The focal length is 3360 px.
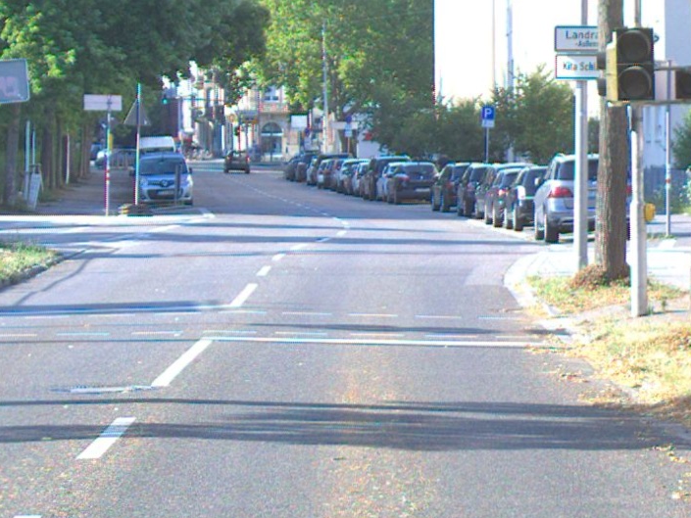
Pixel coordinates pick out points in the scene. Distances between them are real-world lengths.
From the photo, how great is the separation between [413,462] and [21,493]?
2.68 metres

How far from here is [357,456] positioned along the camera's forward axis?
18.1 metres

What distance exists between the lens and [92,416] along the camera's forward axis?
20.9 metres

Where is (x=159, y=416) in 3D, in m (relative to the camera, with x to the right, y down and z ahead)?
(-1.14, 0.96, 20.63)

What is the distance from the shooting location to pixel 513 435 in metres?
19.8

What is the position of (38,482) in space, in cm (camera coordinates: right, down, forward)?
(-150, 109, 1649)

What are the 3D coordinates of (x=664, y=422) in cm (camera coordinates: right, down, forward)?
(199, 102, 2092)

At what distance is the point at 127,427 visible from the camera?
1992 centimetres

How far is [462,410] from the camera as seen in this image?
21.5m

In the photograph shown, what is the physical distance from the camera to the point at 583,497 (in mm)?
15943

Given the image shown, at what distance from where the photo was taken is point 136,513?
1482 centimetres

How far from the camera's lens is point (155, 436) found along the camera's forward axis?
63.0 feet

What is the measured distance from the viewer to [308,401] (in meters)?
22.0
